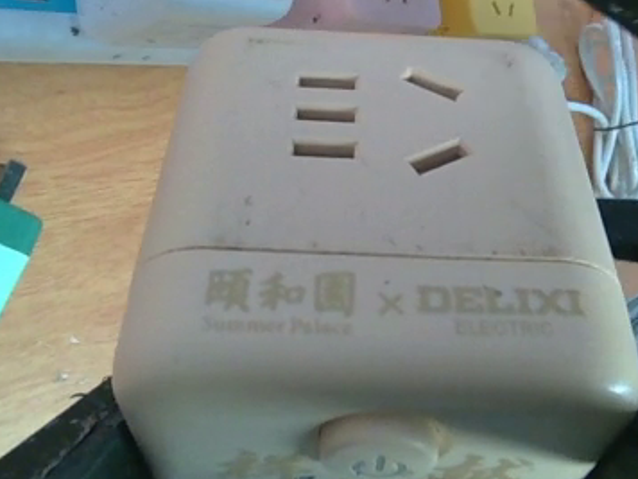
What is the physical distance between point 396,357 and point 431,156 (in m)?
0.027

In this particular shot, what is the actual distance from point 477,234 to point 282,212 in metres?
0.022

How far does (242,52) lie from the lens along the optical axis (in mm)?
96

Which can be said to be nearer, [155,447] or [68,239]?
[155,447]

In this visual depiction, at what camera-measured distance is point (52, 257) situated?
0.904 ft

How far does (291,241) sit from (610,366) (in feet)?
0.115

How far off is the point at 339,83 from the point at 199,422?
4.6 centimetres

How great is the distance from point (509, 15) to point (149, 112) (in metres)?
0.181

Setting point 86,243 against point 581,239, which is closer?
point 581,239

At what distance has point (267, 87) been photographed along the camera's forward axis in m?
0.091

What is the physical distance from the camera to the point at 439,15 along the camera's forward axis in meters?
0.299

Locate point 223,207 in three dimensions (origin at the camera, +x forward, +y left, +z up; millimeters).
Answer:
(79, 11, 4)

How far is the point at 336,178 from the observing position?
8.2 centimetres

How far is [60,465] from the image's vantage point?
0.072 meters

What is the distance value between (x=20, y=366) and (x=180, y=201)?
0.214 meters

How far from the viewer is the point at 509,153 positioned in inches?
3.34

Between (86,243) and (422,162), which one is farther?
(86,243)

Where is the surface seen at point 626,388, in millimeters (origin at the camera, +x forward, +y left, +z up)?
(70, -31, -15)

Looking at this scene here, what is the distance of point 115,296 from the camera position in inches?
11.50

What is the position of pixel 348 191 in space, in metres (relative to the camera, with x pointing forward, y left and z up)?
(0.081, -0.003, 0.006)

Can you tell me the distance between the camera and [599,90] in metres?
0.568
